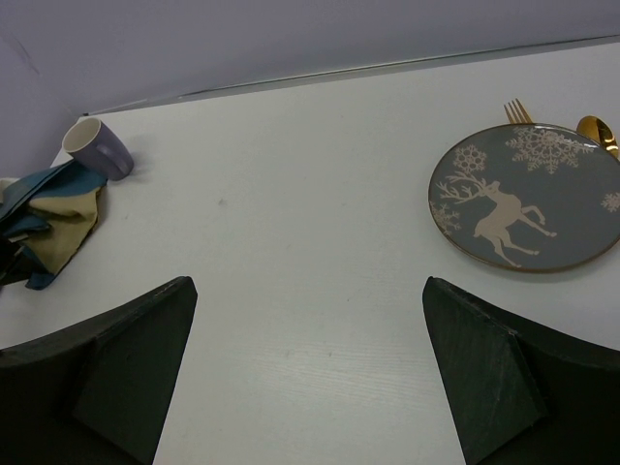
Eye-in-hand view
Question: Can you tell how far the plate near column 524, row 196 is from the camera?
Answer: About 0.456 meters.

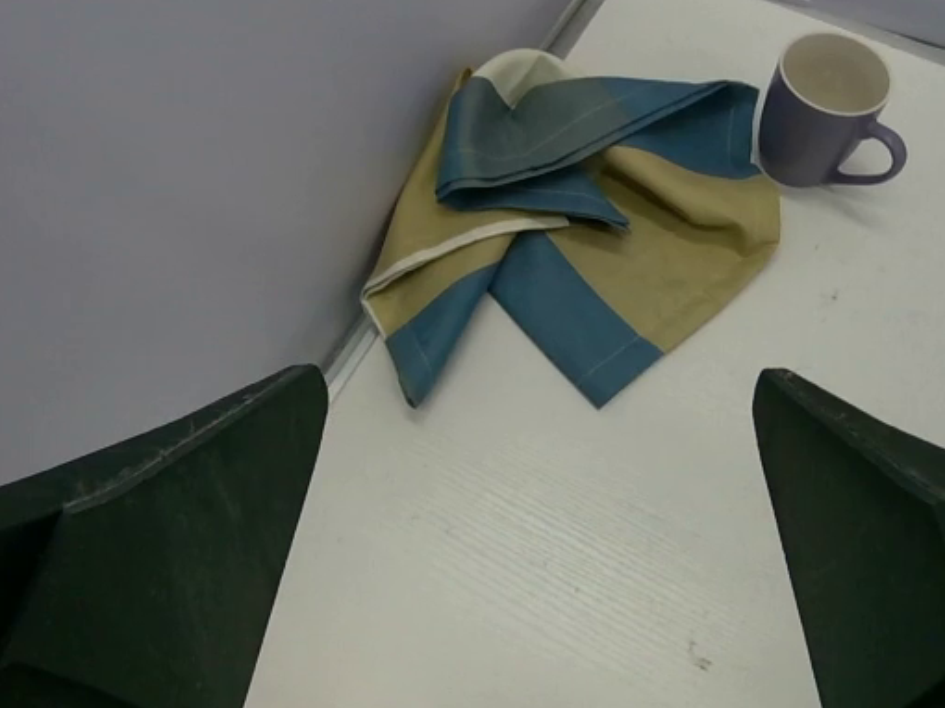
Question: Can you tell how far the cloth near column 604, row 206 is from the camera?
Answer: About 0.530 meters.

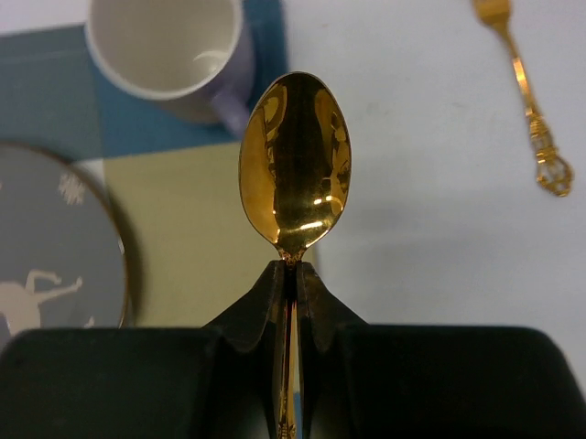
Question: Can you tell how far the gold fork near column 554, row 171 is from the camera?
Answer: About 0.269 meters.

